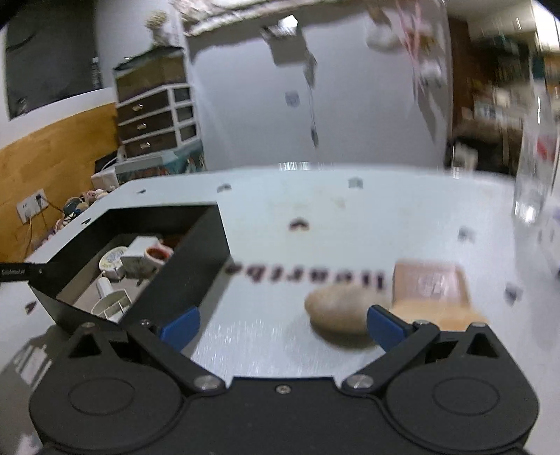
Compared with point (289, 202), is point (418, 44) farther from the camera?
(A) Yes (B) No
(A) Yes
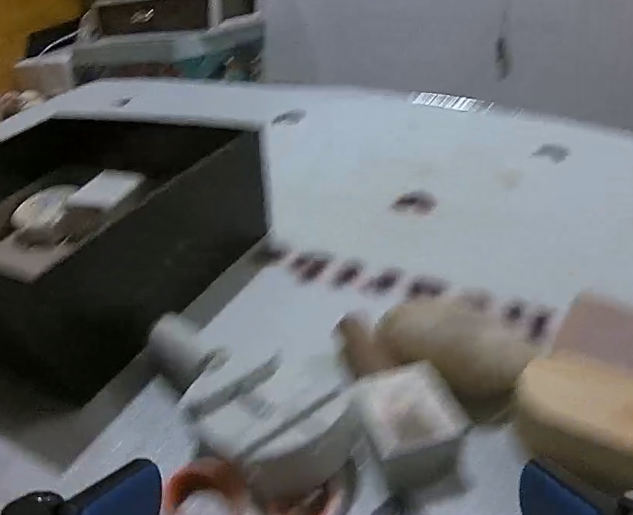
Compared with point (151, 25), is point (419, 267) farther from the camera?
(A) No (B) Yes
(A) No
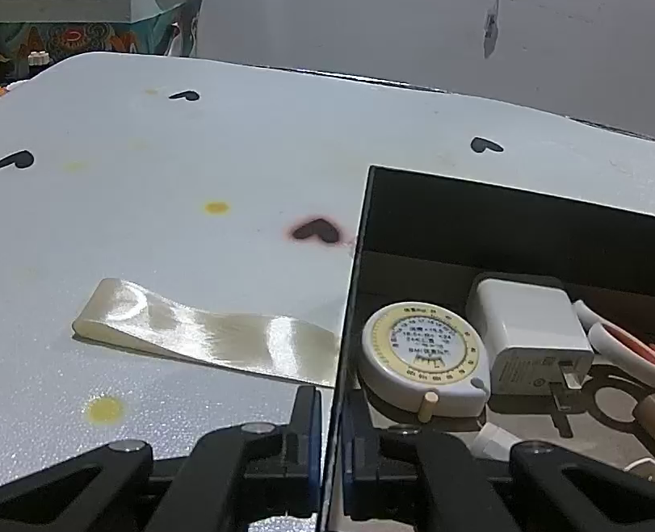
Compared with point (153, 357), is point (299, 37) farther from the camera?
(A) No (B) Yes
(B) Yes
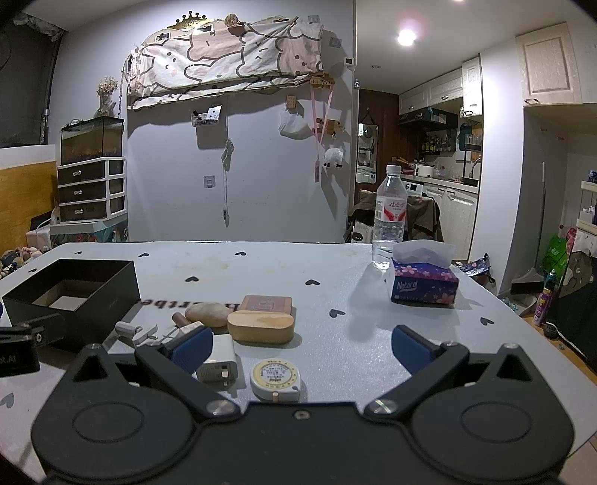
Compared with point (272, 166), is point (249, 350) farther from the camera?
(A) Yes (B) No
(B) No
